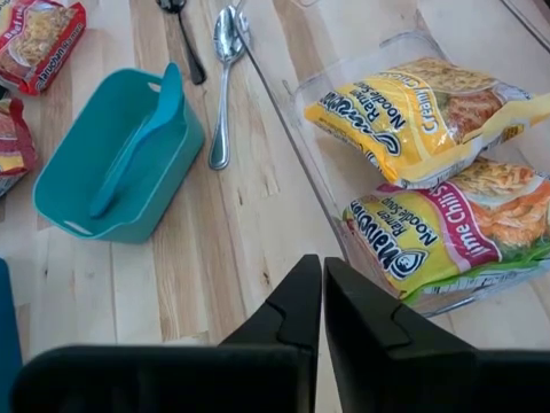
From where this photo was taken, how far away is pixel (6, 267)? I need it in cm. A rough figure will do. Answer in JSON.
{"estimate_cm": 39}

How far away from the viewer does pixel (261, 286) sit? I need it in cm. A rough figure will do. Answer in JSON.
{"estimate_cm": 31}

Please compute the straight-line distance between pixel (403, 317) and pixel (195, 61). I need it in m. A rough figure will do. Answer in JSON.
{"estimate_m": 0.41}

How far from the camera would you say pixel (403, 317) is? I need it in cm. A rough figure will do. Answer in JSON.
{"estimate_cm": 7}

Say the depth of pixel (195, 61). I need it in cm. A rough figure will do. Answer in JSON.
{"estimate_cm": 41}

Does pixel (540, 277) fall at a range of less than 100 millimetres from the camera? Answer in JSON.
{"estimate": false}

